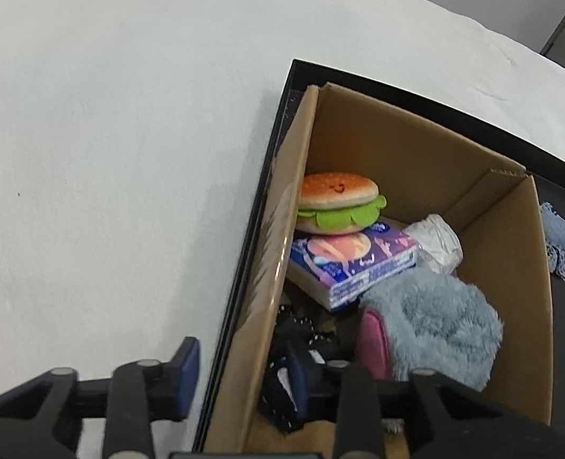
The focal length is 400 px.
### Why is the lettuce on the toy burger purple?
The lettuce on the toy burger is actually green.

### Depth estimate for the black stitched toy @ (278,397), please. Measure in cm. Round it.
about 19 centimetres

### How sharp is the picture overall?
Somewhat soft and grainy

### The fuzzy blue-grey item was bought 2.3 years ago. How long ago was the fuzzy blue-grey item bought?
2.3 years ago

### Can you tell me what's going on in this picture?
Dark gripper fingers are at the edge of an open box holding a toy burger, a colorful printed pack, a fuzzy item and a few other things, beside a pale surface.

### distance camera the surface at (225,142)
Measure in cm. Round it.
about 30 centimetres

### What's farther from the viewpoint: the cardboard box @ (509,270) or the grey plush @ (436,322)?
the cardboard box

